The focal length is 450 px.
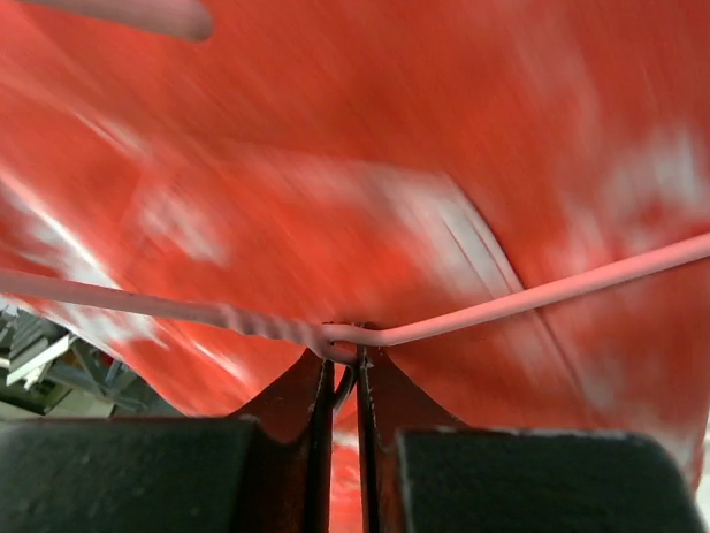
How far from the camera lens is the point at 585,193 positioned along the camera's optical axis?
0.10 metres

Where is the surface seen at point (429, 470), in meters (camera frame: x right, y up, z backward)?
(0.005, -0.015, -0.032)

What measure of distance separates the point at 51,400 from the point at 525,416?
5218 millimetres

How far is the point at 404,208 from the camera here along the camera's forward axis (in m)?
0.11

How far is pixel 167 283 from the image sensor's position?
0.14 metres

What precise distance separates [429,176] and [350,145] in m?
0.02

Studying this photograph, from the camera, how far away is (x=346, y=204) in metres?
0.12

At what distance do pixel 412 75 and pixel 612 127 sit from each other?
4.3 cm

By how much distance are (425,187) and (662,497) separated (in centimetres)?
8.6

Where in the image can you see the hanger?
(565, 290)

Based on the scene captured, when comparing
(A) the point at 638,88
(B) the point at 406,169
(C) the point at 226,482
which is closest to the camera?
(C) the point at 226,482

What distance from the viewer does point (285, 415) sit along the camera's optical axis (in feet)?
0.25

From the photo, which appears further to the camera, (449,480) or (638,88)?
(638,88)

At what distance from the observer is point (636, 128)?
0.09 meters

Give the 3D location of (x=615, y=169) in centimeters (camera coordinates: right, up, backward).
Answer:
(5.7, 2.1, -9.7)

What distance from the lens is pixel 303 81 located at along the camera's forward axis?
100 millimetres

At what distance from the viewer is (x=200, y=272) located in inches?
5.51

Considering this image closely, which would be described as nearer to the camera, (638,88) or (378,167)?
(638,88)
